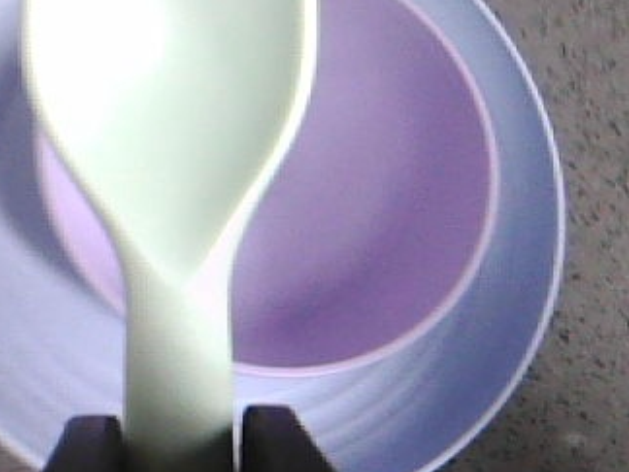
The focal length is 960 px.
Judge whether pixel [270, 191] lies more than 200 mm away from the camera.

Yes

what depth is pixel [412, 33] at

308 mm

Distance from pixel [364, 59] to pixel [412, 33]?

19 mm

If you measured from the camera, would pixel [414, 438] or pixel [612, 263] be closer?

Pixel [414, 438]

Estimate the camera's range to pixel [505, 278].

335 mm

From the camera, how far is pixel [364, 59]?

319 mm

